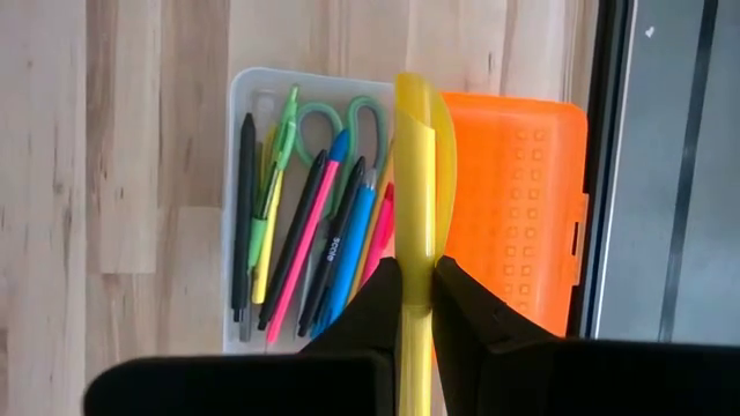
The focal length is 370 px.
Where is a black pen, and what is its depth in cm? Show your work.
Position in the image: (319, 283)
Edges: (303, 335), (361, 158)
Size in the image = √((361 − 303)² + (335 − 158)²) = 186 px
Physical size ≈ 14.3 cm
Distance from the camera = focal length × physical size / size in the image = 370 × 14.3 / 186 = 28.4 cm
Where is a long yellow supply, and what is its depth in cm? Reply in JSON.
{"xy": [424, 168], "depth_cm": 9.5}
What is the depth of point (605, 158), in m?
0.345
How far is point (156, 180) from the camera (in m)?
0.263
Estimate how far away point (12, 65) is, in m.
0.234
